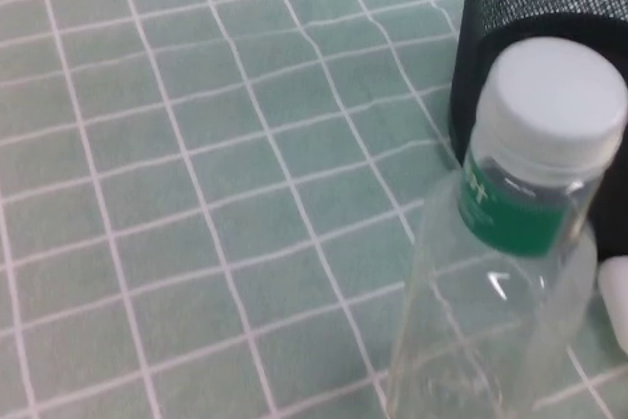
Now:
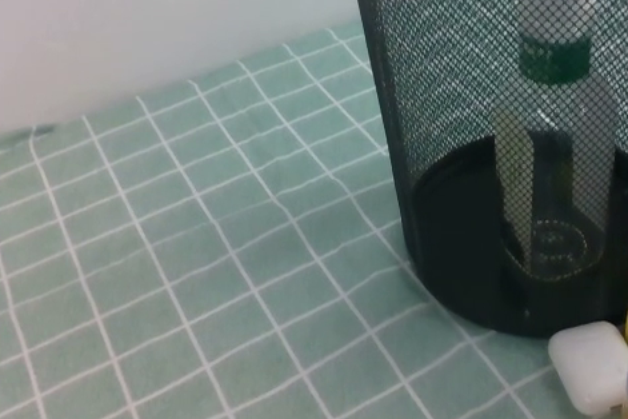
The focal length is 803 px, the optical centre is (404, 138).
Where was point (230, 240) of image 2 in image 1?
[245, 67]
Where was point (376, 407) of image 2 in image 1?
[394, 297]
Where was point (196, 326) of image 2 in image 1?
[196, 158]
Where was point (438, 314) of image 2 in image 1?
hidden
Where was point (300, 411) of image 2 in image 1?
[308, 284]
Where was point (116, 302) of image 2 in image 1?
[104, 109]
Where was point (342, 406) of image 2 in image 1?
[355, 287]
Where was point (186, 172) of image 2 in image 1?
out of view
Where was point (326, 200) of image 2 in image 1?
[362, 45]
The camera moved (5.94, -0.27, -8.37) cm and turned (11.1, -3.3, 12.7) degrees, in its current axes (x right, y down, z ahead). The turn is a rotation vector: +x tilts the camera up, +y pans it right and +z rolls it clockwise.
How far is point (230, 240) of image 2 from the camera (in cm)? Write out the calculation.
In image 1: (245, 67)
Lens distortion: small
With the camera's turn undone = (245, 67) rotated by (-11.1, 3.3, -12.7) degrees = (297, 253)
Disparity in x = 297 - 230 = 67 px
Pixels from centre = 297 - 404 = -107 px
Depth = (focal length · move right - pixels from centre · move ahead) / disparity = (803 · 5.94 - (-107) · (-8.37)) / 67 = (4769.82 - 895.59) / 67 = 3874.23 / 67 = 57.8 cm
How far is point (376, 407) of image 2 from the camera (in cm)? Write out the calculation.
In image 1: (394, 297)
Lens distortion: small
With the camera's turn undone = (394, 297) rotated by (-11.1, 3.3, -12.7) degrees = (496, 459)
Disparity in x = 496 - 376 = 120 px
Pixels from centre = 496 - 404 = 92 px
Depth = (focal length · move right - pixels from centre · move ahead) / disparity = (803 · 5.94 - 92 · (-8.37)) / 120 = (4769.82 - (-770.04)) / 120 = 5539.86 / 120 = 46.2 cm
